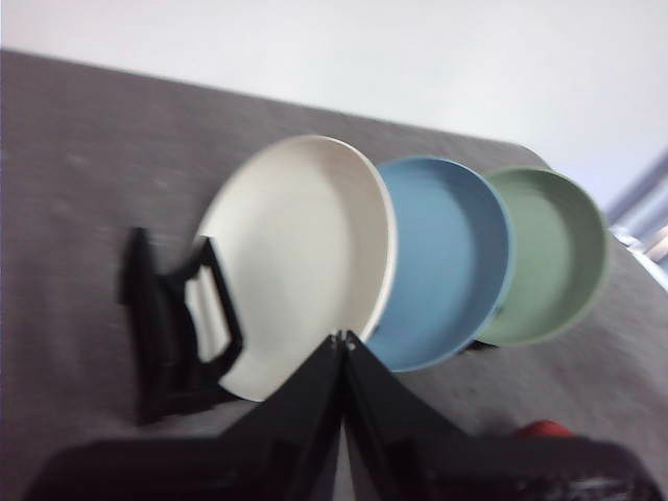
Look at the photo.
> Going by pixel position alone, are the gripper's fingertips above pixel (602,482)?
Yes
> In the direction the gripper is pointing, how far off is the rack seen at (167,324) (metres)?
0.169 m
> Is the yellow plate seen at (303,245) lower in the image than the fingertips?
No
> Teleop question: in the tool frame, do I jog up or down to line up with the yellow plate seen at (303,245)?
Down
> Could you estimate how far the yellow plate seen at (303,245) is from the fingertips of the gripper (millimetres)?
256 mm
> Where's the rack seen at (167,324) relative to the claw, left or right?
Left
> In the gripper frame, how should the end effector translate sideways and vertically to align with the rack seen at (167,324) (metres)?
0.118 m to the left and 0.087 m down
